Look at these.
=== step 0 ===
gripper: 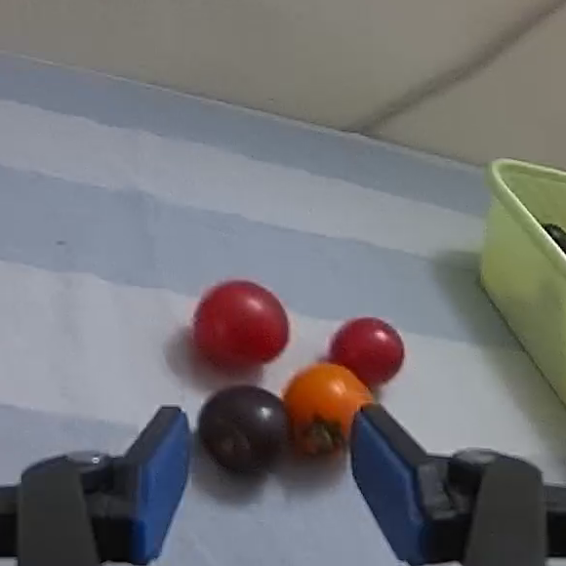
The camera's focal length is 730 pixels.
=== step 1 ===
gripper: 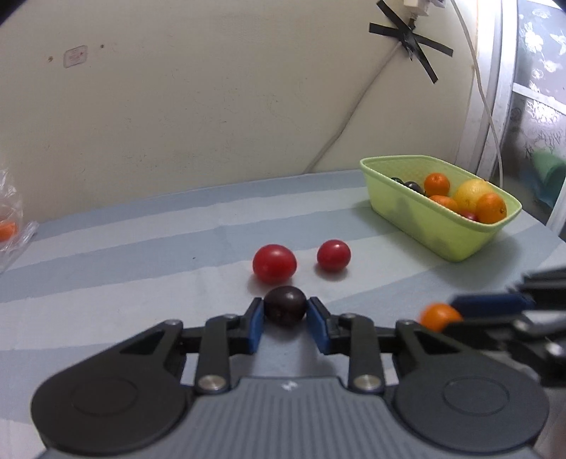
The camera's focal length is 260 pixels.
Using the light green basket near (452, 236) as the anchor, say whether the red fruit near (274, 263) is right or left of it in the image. left
